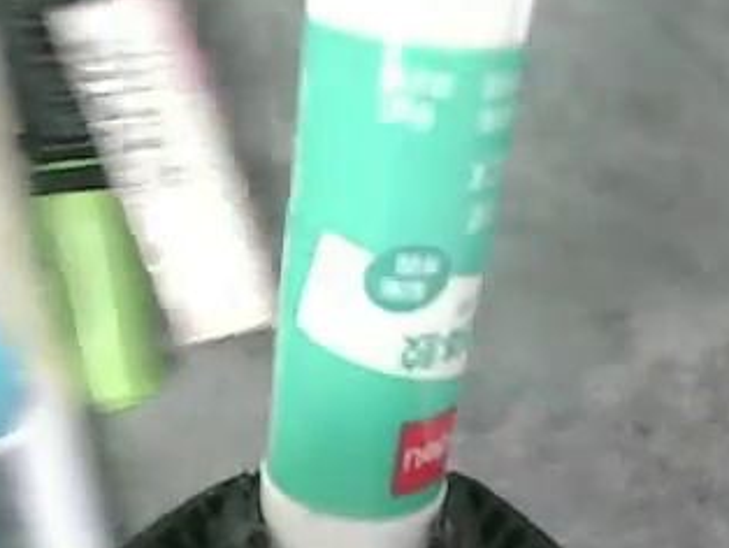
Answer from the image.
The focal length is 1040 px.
Measured from the camera, the closer of the green-and-white glue stick at (395, 279) and pixel (12, 29) is the green-and-white glue stick at (395, 279).
The green-and-white glue stick at (395, 279) and pixel (100, 368) are 4 inches apart.
From where the picture was taken, pixel (709, 319) is about 8 inches away.
From where the picture was taken, pixel (298, 428) is about 5 inches away.
Seen from the camera, pixel (124, 289) lies at a depth of 7 inches.
From the viewpoint of this photo, pixel (100, 368) is 8 inches away.
